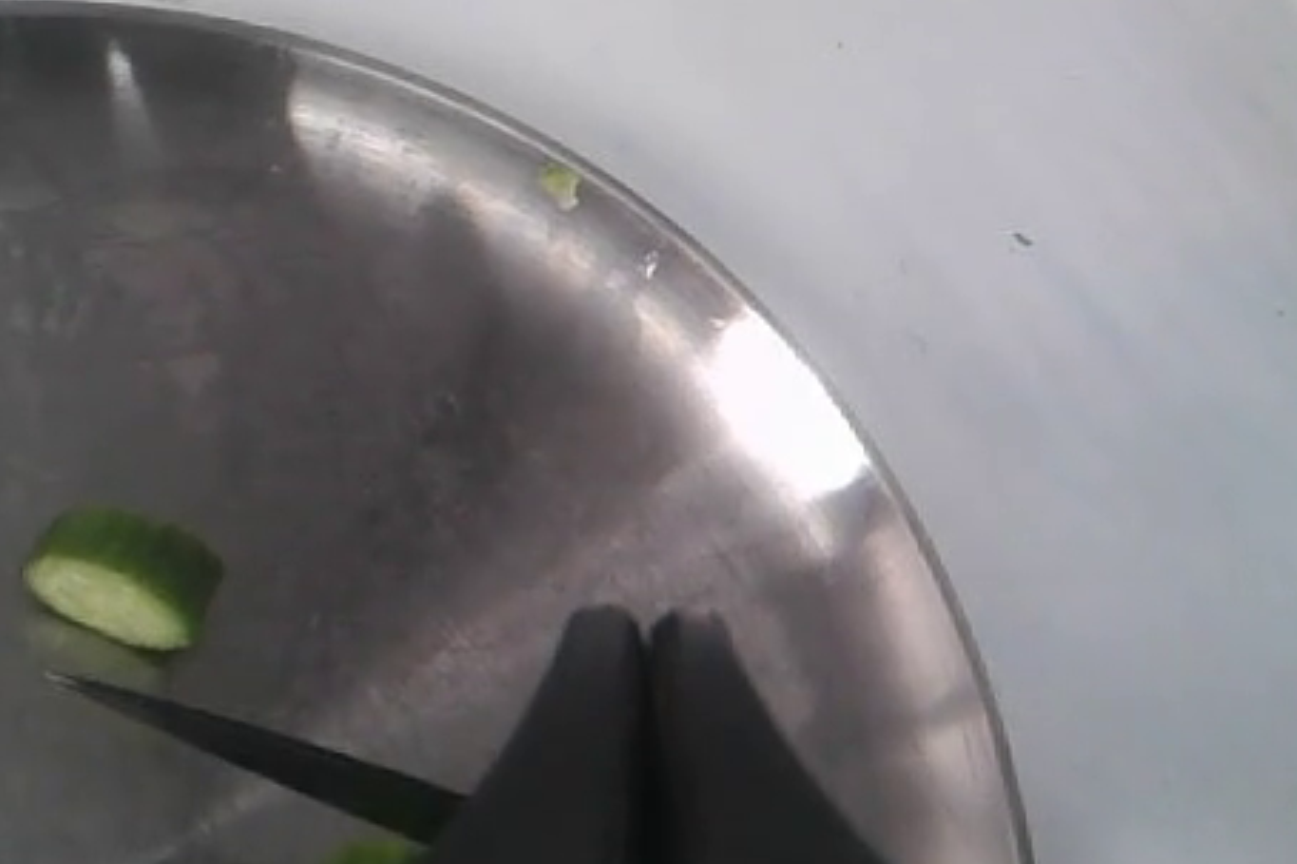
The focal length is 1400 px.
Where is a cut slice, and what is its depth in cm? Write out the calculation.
Position in the image: (123, 583)
Opposite edges: (42, 538), (206, 612)
Apparent size = sqrt((206 - 42)^2 + (612 - 538)^2) = 180 px
Physical size ≈ 2.4 cm
Depth = focal length * physical size / apparent size = 1400 * 2.4 / 180 = 18.7 cm
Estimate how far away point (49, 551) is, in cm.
19.5
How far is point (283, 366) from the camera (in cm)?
24.3
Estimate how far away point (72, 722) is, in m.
0.20
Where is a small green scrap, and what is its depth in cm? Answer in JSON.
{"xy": [562, 183], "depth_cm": 26.9}
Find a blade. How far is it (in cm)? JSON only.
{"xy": [266, 754], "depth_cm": 21.0}
